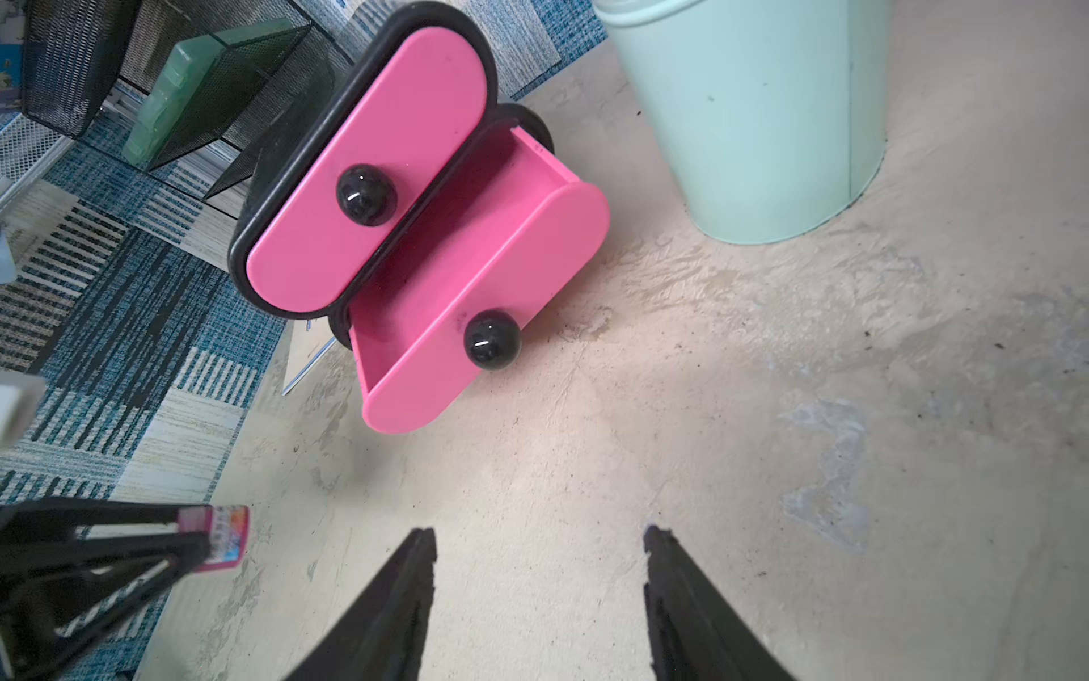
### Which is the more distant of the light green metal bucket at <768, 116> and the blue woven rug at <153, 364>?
The blue woven rug

